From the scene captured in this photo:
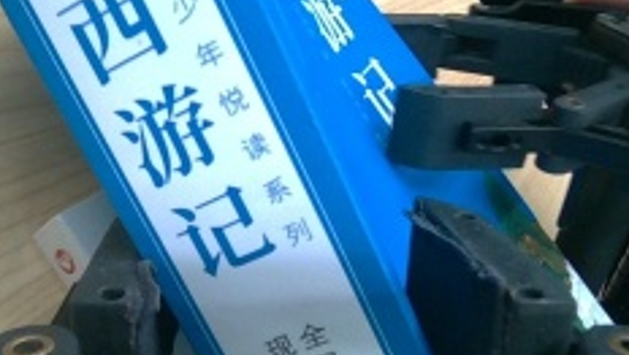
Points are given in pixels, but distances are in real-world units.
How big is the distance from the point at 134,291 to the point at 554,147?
0.147m

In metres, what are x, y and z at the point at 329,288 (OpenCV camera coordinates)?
(0.002, 0.015, 0.080)

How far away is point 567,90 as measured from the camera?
23.4 centimetres

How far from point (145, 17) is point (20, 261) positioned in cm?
8.6

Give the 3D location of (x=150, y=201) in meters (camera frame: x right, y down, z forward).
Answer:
(-0.023, 0.003, 0.079)

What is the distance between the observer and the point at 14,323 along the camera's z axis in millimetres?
124

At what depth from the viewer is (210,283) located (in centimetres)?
8.1

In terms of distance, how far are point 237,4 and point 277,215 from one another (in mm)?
27

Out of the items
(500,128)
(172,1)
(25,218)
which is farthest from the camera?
(500,128)

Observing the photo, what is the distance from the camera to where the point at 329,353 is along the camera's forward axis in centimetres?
8.3

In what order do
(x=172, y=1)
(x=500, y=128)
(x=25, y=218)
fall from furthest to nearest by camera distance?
(x=500, y=128) → (x=25, y=218) → (x=172, y=1)

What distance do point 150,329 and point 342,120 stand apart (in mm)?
103

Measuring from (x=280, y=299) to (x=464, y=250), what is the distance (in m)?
0.027

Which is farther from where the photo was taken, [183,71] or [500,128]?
[500,128]

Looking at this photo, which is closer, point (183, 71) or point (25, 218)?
point (183, 71)

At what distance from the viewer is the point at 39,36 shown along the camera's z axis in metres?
0.074

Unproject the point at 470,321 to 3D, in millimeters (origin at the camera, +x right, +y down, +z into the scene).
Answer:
(21, 19, 81)

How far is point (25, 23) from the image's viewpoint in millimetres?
73

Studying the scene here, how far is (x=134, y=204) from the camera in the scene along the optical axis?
0.079m

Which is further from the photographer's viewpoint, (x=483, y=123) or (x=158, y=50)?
(x=483, y=123)

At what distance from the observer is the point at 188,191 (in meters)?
0.078

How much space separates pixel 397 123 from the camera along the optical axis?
0.179 meters
